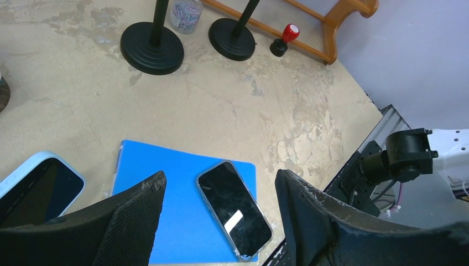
A card covers exactly one half of the image, right or left. Which half must it be if the tall stand at <152, 49> is showing?
=> Right
Relative to the tall stand at <152, 49>, is steering to the right a move away from or toward it?
=> Away from
